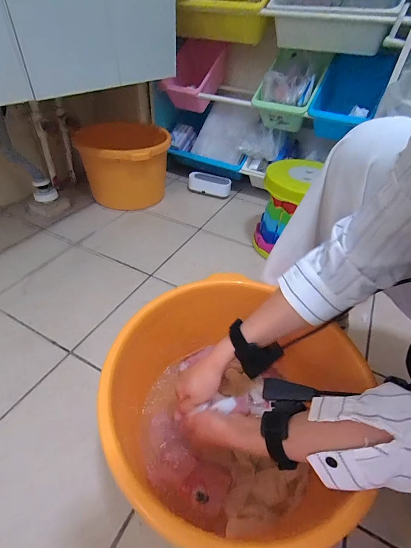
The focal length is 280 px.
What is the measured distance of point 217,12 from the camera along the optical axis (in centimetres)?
94.6

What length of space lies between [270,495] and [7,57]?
951mm

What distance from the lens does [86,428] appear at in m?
0.50

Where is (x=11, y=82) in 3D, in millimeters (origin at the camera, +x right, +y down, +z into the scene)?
(-463, -455, 675)

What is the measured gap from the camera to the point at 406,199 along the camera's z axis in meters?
0.27

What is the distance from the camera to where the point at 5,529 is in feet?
1.32

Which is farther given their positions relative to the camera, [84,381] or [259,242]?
[259,242]

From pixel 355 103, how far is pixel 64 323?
1146 millimetres

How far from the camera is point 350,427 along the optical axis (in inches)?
10.82

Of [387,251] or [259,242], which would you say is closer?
[387,251]

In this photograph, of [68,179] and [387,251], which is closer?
[387,251]

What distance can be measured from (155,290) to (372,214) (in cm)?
58.9

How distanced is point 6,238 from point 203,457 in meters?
0.92

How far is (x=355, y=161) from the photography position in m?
0.34

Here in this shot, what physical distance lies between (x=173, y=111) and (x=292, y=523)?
4.549ft

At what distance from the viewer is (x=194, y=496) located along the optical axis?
1.311 ft

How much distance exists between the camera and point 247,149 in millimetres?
1123

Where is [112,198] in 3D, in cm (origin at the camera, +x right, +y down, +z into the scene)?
(-36.8, -29.7, 111.2)

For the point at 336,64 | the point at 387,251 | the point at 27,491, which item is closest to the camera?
the point at 387,251

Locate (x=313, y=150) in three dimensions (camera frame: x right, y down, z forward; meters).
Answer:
(0.433, -0.495, 1.130)

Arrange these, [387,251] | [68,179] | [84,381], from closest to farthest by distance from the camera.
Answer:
[387,251] < [84,381] < [68,179]

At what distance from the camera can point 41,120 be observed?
1.00 metres

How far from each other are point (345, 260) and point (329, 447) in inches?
7.96
